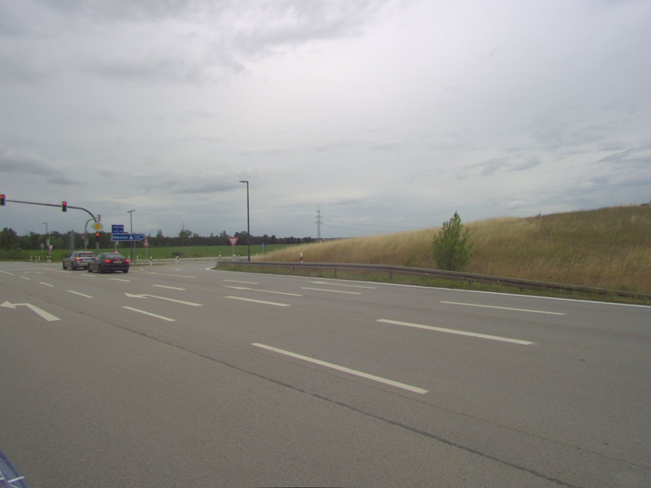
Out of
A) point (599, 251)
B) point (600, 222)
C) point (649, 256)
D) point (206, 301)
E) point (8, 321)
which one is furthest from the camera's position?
point (600, 222)

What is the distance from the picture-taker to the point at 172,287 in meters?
16.5

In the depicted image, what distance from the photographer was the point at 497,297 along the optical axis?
12909 mm

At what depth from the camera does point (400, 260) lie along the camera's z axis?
2492cm

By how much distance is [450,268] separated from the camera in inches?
783

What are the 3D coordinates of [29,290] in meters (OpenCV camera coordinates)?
(-11.76, 1.81, 15.52)

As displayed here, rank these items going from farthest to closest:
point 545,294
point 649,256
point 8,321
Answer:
point 649,256 > point 545,294 > point 8,321

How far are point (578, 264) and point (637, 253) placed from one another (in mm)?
2051

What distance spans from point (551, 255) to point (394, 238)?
39.5 ft

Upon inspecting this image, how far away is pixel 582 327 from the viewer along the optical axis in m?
7.79

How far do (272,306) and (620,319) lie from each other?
7818mm

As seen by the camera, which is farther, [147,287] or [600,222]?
[600,222]

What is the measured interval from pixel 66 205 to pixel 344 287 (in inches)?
1347

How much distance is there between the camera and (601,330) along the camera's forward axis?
7363 mm

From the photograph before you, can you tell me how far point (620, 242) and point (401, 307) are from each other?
59.5 feet

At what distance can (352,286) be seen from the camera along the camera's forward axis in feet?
56.8

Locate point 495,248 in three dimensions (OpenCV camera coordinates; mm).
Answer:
(9385, 239, 23057)

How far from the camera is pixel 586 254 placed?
65.3 ft

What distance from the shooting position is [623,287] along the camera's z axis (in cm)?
1456

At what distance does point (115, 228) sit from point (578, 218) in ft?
149

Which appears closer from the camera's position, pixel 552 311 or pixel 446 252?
pixel 552 311

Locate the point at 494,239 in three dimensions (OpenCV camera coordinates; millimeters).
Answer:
(10779, -290, 26637)

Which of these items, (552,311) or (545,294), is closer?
(552,311)
